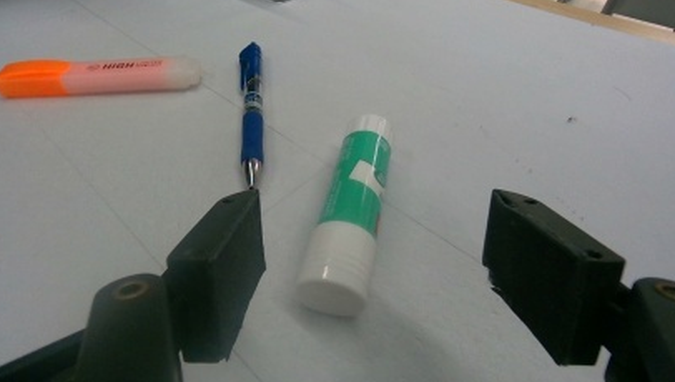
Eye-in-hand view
(1) How much more depth does the spot at pixel (132,95) have than the spot at pixel (620,213) in millimeters?
Solution: 59 mm
(2) What distance separates the spot at pixel (190,351) from the spot at pixel (624,135) in millimeters?
Solution: 257 mm
(3) Distance of the glue stick at (348,218) from camera < 60 mm? Reply YES or NO.
Solution: NO
